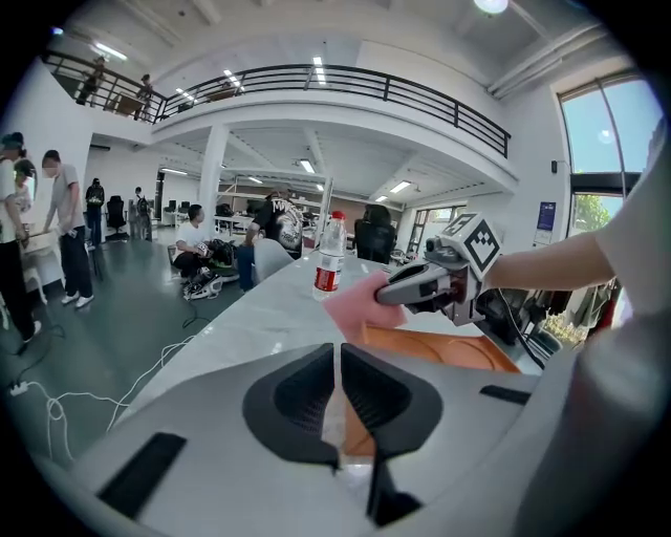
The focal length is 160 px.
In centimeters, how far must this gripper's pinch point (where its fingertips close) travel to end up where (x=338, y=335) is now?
19.8

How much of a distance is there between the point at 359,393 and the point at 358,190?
5.552 metres

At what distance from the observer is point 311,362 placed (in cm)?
8.0

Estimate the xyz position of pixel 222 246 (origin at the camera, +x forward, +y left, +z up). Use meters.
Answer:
(1.951, 1.571, 0.277)

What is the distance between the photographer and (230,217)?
94.74 inches

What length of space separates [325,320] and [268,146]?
431.2 cm

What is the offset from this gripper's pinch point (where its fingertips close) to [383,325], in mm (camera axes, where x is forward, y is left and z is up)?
(122, -67, -38)

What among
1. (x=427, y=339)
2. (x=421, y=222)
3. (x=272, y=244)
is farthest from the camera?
(x=421, y=222)

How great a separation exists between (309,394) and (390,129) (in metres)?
2.742

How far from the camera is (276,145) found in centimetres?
300.4

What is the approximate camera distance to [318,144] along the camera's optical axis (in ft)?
9.072

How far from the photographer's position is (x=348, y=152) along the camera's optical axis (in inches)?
117.75

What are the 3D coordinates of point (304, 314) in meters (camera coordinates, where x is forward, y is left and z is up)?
(0.337, 0.066, -0.105)

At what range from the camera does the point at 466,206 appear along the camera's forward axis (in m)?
3.188

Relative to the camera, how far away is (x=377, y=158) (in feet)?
9.781

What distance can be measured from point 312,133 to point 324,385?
3.389m

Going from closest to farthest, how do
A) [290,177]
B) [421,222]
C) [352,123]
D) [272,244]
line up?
1. [272,244]
2. [352,123]
3. [290,177]
4. [421,222]

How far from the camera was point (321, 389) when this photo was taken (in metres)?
0.082

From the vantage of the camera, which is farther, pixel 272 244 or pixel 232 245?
pixel 232 245

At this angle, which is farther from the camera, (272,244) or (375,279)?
(272,244)

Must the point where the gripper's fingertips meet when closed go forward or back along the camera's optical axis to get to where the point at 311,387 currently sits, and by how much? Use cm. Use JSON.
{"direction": "back", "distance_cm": 3.5}

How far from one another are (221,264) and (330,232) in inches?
87.82

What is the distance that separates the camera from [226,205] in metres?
2.436

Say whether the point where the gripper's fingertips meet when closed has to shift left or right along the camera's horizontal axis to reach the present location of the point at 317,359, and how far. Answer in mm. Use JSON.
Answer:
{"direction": "left", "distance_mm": 18}

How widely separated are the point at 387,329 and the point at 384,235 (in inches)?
45.28

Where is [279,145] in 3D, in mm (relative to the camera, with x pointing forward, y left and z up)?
(3000, 1265, 2788)
